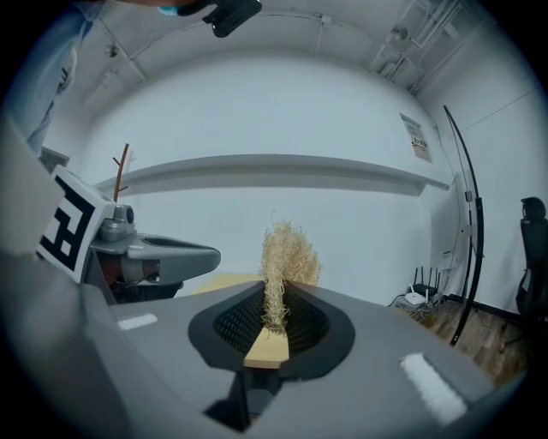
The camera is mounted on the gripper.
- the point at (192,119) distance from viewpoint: 73 centimetres
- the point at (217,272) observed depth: 82 centimetres
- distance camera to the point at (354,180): 88 centimetres
